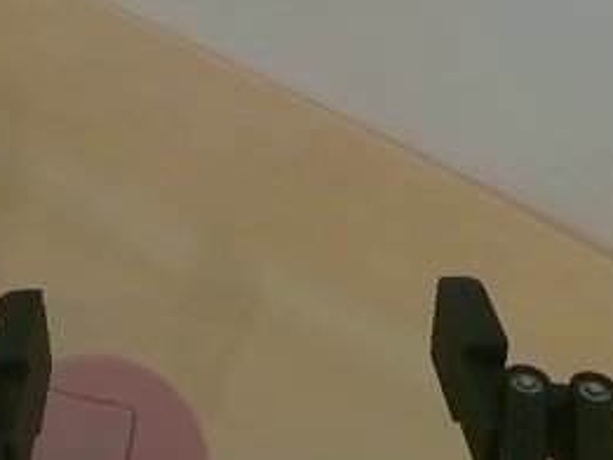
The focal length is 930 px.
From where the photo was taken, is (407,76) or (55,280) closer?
(407,76)

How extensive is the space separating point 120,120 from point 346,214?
0.252 ft

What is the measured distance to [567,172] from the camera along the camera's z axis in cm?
27.4

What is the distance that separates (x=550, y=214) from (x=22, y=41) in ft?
0.548

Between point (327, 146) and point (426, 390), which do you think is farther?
point (426, 390)

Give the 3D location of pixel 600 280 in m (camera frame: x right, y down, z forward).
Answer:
(0.086, 0.014, 0.287)

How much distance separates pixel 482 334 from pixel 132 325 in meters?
0.153

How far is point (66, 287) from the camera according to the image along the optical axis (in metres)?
0.291

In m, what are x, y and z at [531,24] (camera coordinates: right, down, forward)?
(0.057, -0.053, 0.239)

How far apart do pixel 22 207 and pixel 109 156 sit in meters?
0.033

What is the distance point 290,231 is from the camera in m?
0.304

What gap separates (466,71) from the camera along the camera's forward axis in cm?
25.6

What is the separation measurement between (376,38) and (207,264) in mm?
102

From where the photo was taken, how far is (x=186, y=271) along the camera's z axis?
0.310 m

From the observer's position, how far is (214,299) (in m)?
0.310

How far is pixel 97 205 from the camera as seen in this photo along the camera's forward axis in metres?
0.306

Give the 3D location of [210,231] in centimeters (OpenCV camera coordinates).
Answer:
(-3.3, 0.0, 31.1)

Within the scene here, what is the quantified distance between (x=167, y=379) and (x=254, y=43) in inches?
4.24

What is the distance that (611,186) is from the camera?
273mm

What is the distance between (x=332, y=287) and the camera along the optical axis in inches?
12.51

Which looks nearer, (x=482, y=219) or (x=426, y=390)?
(x=482, y=219)
